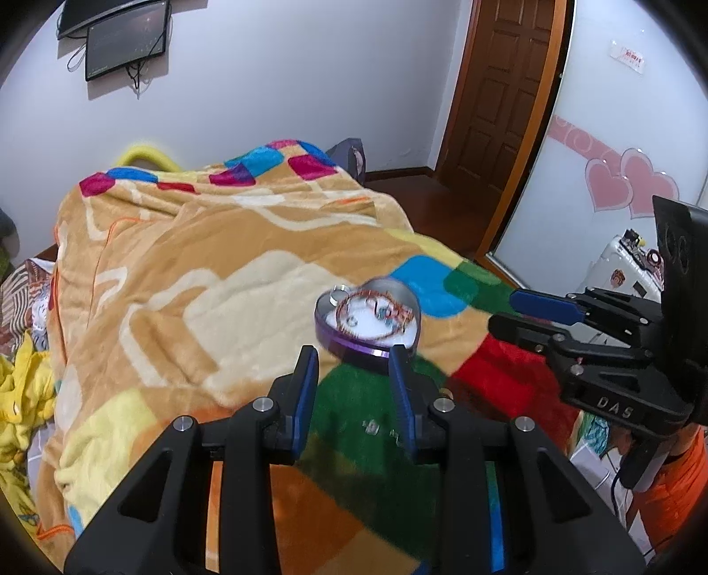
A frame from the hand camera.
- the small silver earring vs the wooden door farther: the wooden door
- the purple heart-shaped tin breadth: 95 millimeters
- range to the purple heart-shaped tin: 258 millimeters
